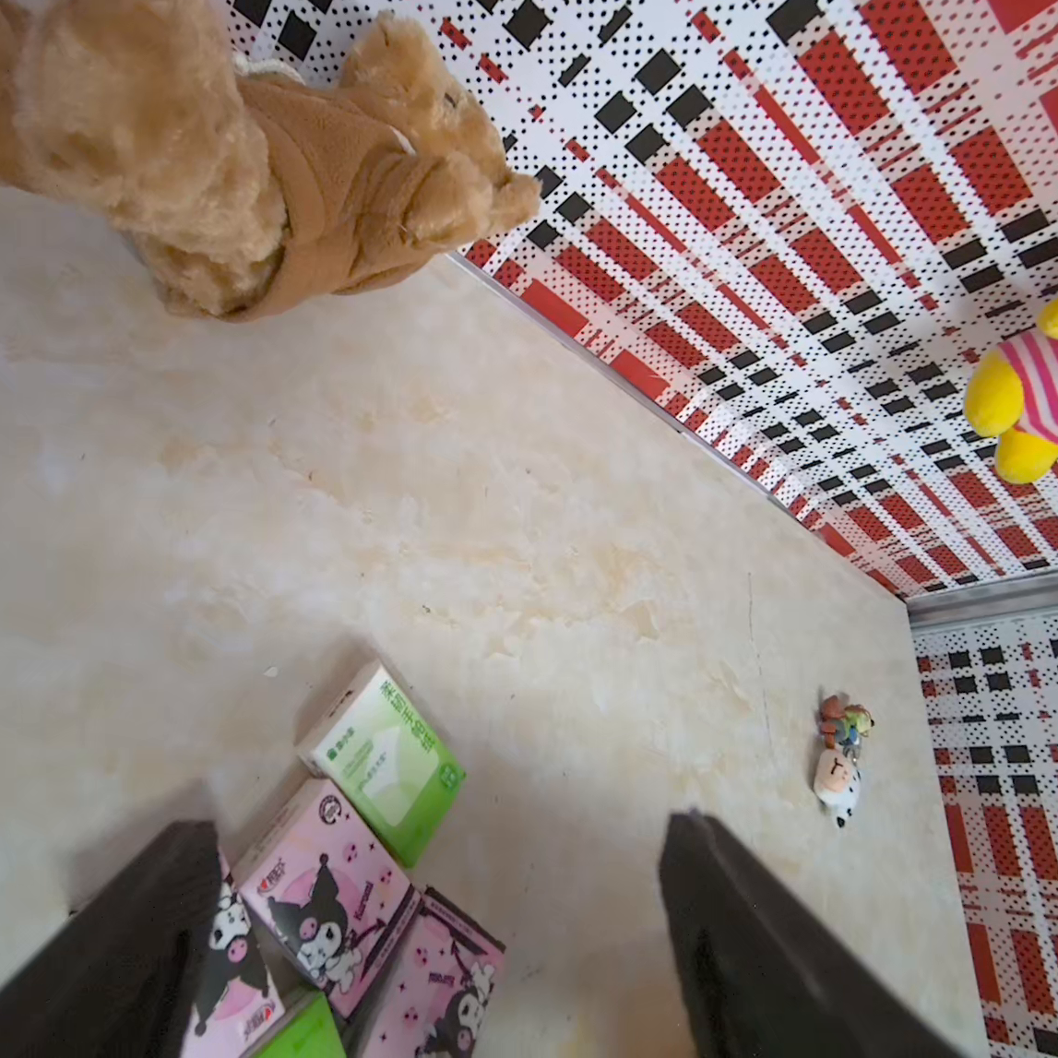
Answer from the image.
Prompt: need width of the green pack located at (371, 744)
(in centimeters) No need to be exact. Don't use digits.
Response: Five centimetres.

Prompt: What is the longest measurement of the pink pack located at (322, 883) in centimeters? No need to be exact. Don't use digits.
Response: Eight centimetres.

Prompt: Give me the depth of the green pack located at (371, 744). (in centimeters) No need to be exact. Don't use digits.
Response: Twenty-nine centimetres.

